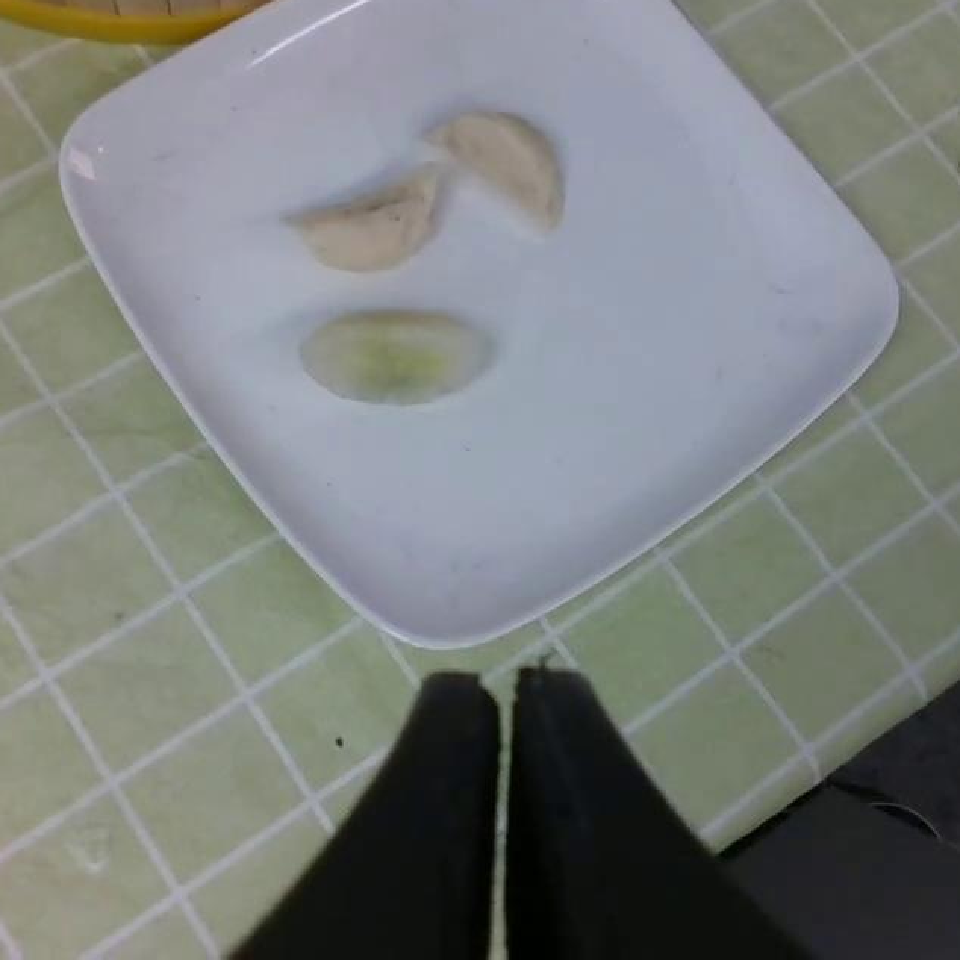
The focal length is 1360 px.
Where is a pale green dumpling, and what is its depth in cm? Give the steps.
Position in the image: (402, 359)
Edges: (394, 311), (394, 405)
Size in pixels = 405 − 311 = 94 px
True size ≈ 3.2 cm
Distance from the camera = focal length × true size / size in pixels = 1360 × 3.2 / 94 = 46.3 cm
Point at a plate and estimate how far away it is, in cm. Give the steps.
Position in the image: (691, 318)
Edges: (212, 444), (724, 65)
Size in pixels = √((724 − 212)² + (444 − 65)²) = 637 px
True size ≈ 23.8 cm
Distance from the camera = focal length × true size / size in pixels = 1360 × 23.8 / 637 = 50.8 cm
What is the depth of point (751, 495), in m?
0.483
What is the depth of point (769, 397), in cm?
48.5
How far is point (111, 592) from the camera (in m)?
0.443
